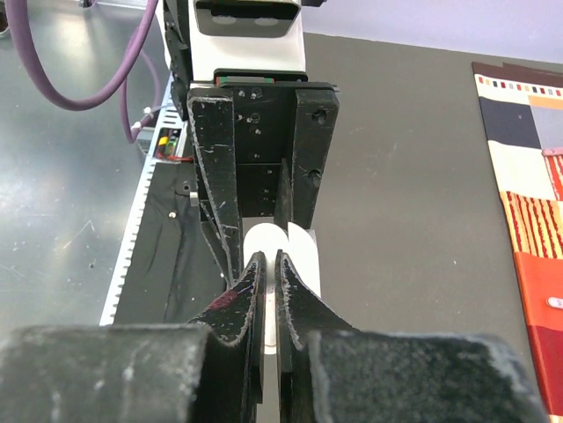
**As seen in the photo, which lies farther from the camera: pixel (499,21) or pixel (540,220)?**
Pixel (499,21)

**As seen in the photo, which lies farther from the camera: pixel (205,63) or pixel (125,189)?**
Pixel (125,189)

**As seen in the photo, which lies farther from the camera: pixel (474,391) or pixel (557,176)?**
Pixel (557,176)

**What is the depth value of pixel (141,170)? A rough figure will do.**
456 millimetres

